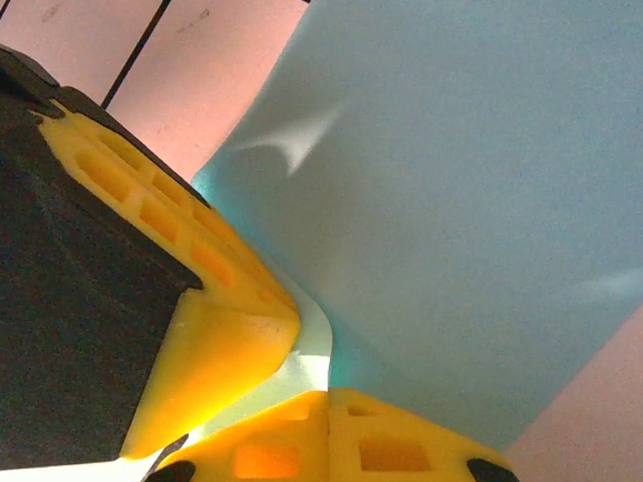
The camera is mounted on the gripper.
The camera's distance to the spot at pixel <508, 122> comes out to 9.0 centimeters.
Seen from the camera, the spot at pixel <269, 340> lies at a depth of 9.1 centimeters.
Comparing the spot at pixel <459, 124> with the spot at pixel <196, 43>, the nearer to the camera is the spot at pixel <459, 124>.
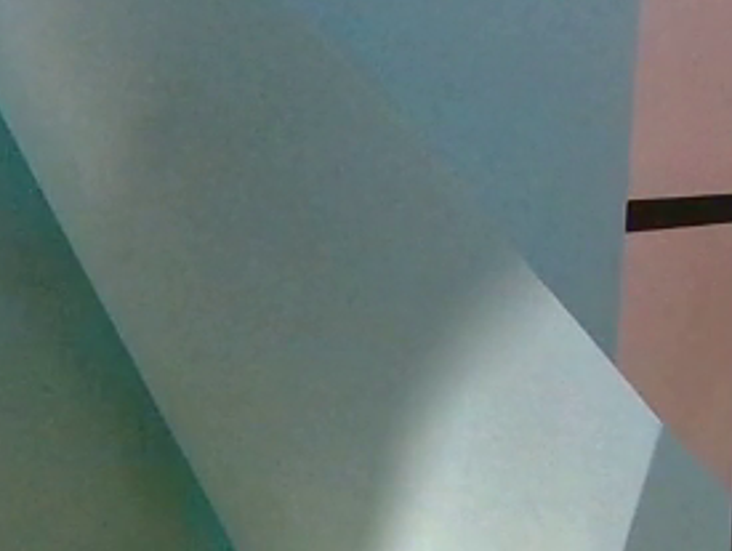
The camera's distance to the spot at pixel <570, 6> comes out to 11.5 centimeters.
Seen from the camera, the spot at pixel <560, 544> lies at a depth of 9.4 centimeters.
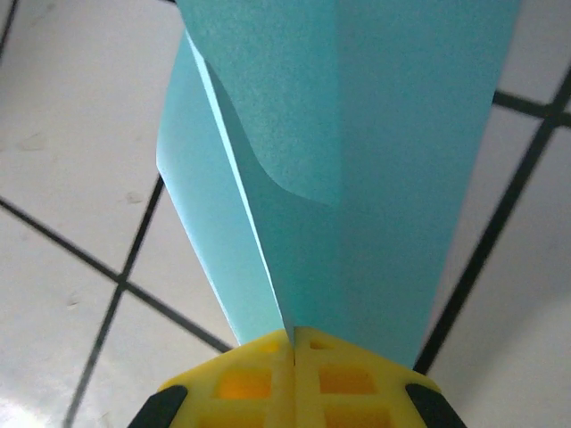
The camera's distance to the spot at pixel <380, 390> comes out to 6.2 centimeters.
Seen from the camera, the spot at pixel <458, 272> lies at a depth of 9.3 centimeters.
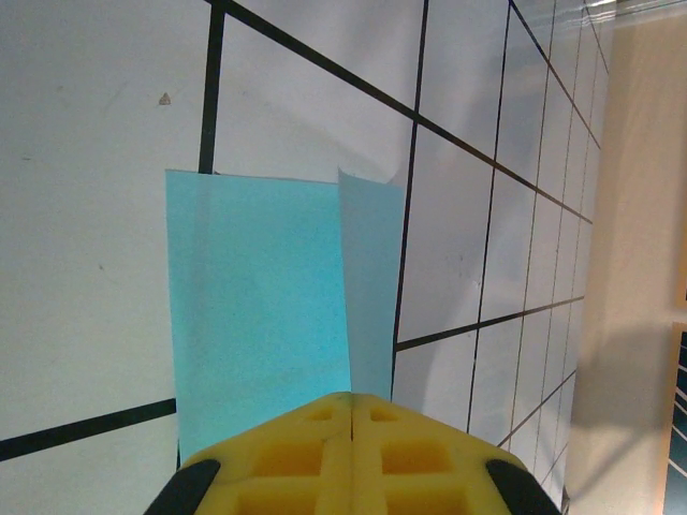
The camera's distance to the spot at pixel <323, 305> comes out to 14.5 centimeters.
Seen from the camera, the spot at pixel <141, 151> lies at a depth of 9.2 centimeters.
